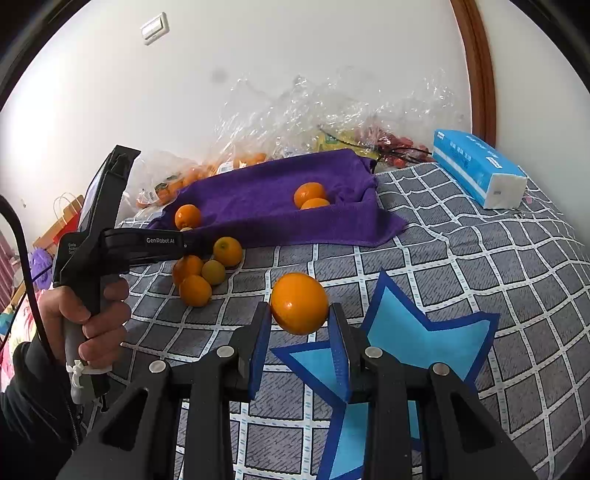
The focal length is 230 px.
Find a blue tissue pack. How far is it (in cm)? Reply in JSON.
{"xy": [480, 169], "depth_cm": 20.4}
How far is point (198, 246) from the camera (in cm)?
26.7
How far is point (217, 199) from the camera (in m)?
0.403
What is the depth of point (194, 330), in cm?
18.5
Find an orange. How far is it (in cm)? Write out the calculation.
Position in the image: (298, 297)
Endpoints: (272, 289), (325, 318)
Size in pixels = sqrt((325 - 272)^2 + (318 - 289)^2) = 60 px
Physical size ≈ 3.2 cm
Distance from the camera = focal length * physical size / size in pixels = 230 * 3.2 / 60 = 12.3 cm
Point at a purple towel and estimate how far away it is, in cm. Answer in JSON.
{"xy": [249, 205], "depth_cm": 34.9}
